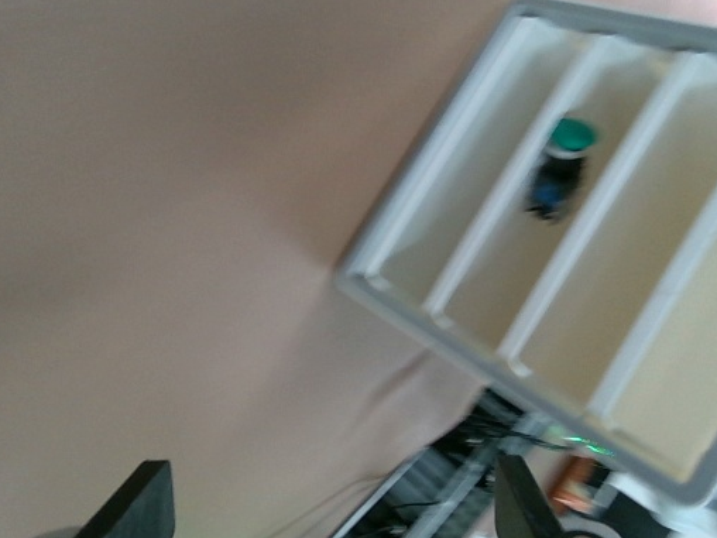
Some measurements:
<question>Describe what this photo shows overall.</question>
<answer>A blurry, tilted view shows a pale divided tray with a grey rim, holding one small item, against a plain beige surface. Below the tray are metal rails, cables and other equipment with small green lights. Two dark gripper fingers show at the bottom edge.</answer>
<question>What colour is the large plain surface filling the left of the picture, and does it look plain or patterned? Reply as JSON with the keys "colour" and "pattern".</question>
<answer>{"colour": "pinkish beige", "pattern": "plain"}</answer>
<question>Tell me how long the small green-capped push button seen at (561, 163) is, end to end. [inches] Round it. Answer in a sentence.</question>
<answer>The estimate for the length of the small green-capped push button seen at (561, 163) is 3 inches.</answer>
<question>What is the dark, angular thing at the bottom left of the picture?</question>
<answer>A gripper finger</answer>
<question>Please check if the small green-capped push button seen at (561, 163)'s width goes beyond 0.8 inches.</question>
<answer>Yep.</answer>
